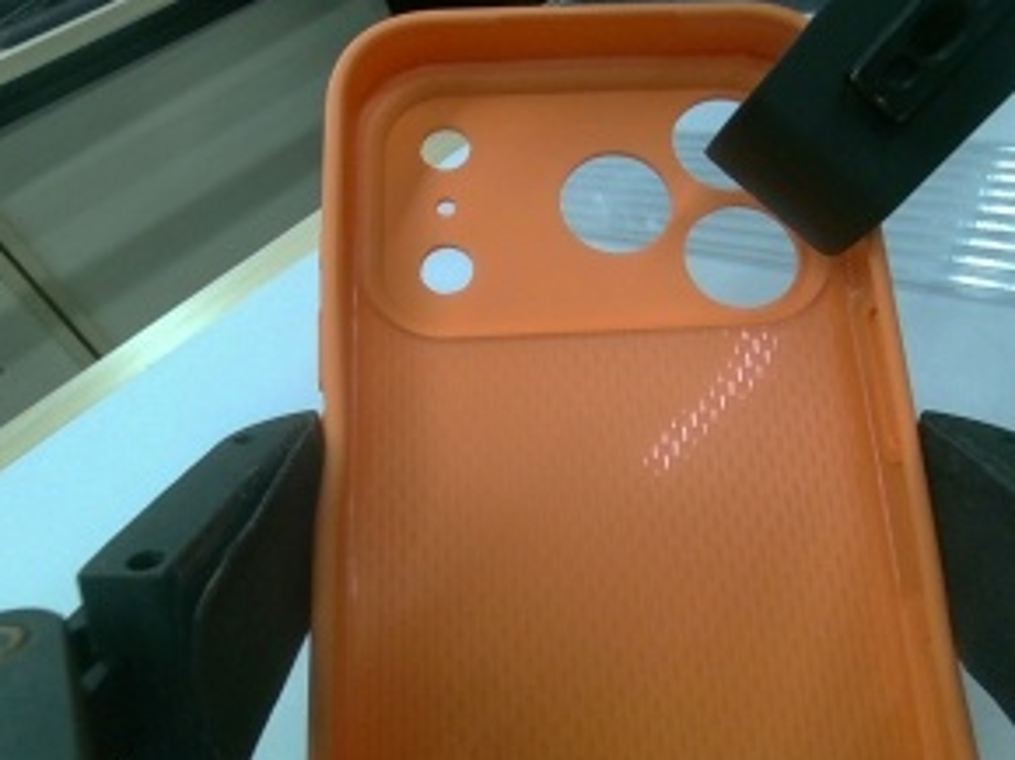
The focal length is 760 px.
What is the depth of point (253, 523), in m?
0.072
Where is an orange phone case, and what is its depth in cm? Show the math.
Location: (631, 632)
Edges: (327, 416), (911, 416)
Size in pixels = 911 - 327 = 584 px
Physical size: about 6.8 cm
Depth = focal length * physical size / size in pixels = 760 * 6.8 / 584 = 8.8 cm
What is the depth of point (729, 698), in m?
0.086
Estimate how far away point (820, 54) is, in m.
0.080
